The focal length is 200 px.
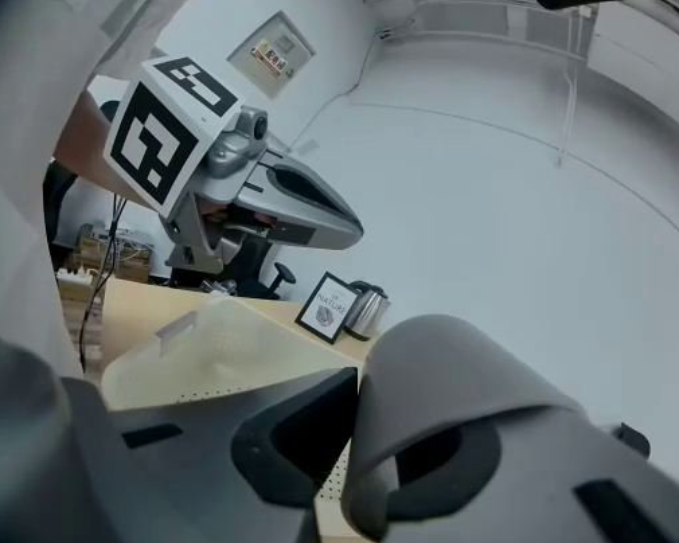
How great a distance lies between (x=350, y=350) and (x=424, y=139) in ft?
4.385

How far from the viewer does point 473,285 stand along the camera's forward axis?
849 mm

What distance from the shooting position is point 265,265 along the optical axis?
1.629 meters

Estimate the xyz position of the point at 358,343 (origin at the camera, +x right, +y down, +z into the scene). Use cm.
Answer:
(7.4, 30.0, 81.5)

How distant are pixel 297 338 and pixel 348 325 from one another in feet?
1.659

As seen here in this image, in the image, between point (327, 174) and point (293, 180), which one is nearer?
point (293, 180)

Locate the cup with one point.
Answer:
(452,383)

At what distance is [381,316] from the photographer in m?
0.855

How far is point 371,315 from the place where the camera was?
83.1 centimetres

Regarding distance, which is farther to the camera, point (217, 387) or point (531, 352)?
point (531, 352)

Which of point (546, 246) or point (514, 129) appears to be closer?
point (546, 246)

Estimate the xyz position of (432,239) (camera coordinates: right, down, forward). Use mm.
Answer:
(490, -171, 1001)

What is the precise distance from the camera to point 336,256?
131.5cm

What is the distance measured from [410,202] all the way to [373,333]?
2.536ft

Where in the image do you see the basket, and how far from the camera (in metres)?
(194, 350), 0.272 metres

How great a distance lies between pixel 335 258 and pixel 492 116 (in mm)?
1408

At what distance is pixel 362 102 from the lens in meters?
1.503

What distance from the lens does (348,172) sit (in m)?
1.401

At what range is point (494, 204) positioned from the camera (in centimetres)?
84.6
